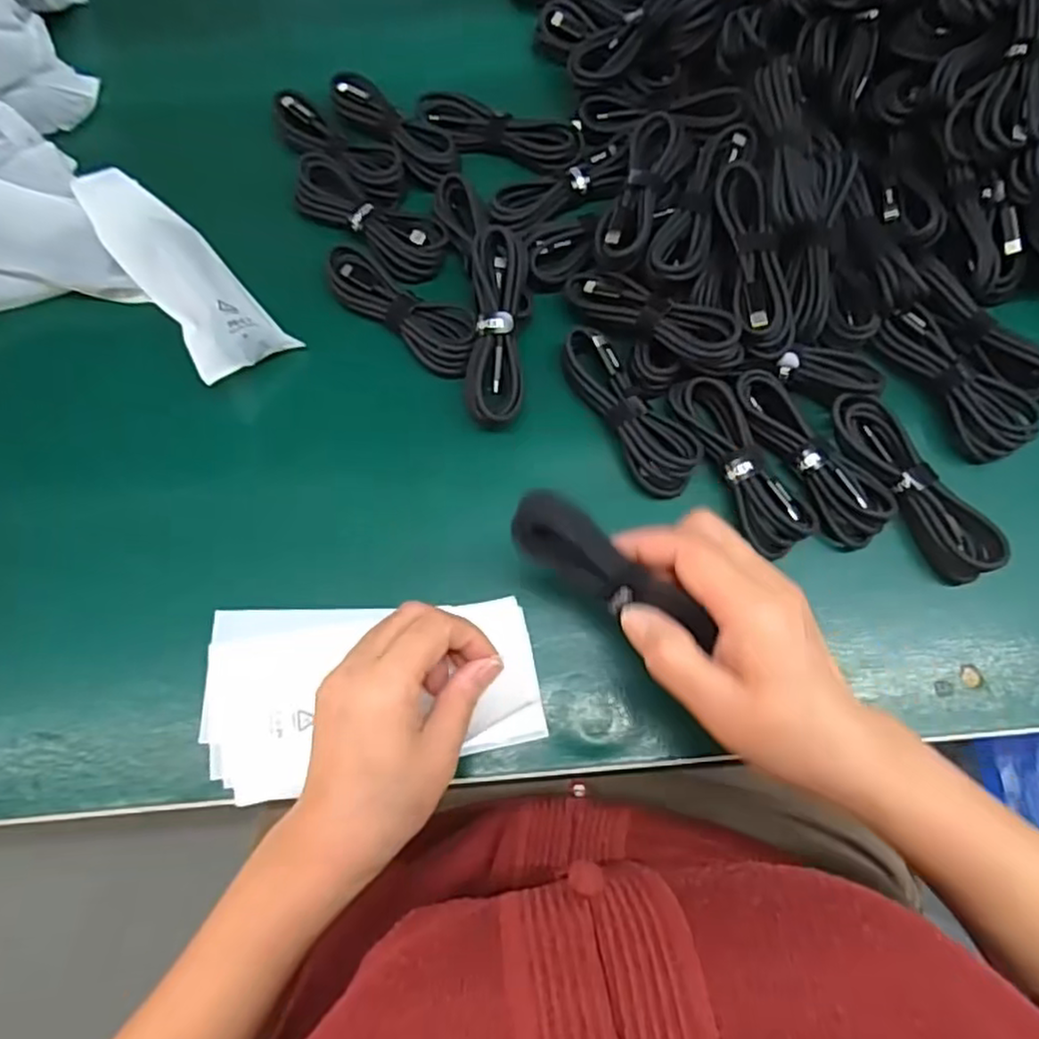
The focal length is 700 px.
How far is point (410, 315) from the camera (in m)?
0.410
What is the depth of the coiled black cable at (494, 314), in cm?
39.9
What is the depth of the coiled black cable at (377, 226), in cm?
43.9
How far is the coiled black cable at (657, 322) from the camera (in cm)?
39.5
